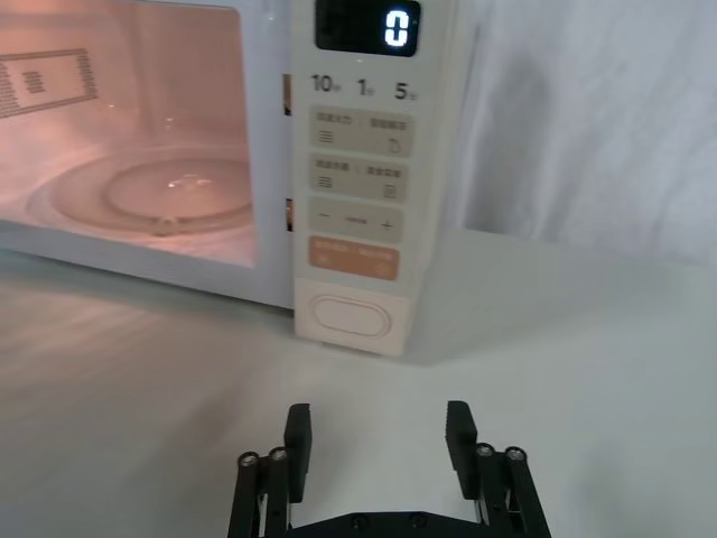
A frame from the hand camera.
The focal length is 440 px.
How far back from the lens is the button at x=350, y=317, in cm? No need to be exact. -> Maybe 31 cm.
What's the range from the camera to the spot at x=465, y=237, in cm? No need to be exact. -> The depth is 52 cm.
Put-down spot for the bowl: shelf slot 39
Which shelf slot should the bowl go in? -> Slot 39
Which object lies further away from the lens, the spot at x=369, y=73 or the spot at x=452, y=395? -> That's the spot at x=452, y=395.
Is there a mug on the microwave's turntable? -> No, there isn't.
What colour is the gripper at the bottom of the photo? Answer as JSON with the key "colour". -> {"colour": "black"}
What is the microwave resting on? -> A pale, flat surface
